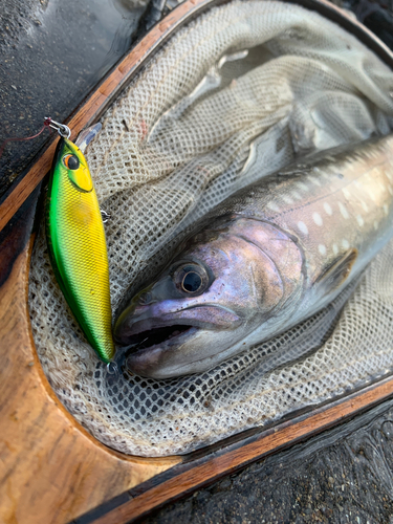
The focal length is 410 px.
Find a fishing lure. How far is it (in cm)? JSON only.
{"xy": [80, 243], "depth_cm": 11.4}
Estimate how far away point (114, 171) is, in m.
0.138
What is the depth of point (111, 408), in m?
0.123
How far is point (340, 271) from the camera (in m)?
0.155
